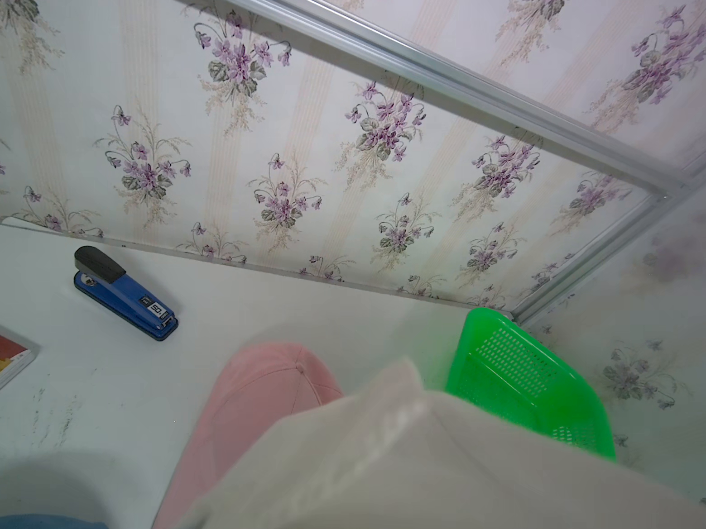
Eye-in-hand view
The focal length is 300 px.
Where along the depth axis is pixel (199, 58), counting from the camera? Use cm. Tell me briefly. That's 36.2 cm.
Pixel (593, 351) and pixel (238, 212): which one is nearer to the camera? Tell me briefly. It looks like pixel (238, 212) is nearer.
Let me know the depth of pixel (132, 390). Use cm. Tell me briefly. It's roughly 36.3 cm from the lens.
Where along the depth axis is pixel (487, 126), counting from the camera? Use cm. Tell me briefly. That's 48.5 cm.
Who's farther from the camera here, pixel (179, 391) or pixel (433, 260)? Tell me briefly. The more distant is pixel (433, 260).
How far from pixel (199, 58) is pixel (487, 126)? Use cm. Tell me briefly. It's about 41.8 cm.
